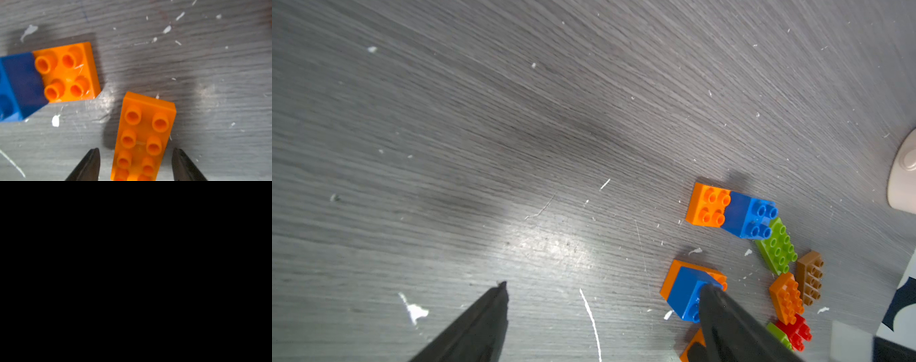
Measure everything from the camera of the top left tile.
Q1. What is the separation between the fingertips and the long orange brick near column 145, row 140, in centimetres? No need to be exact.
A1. 2 centimetres.

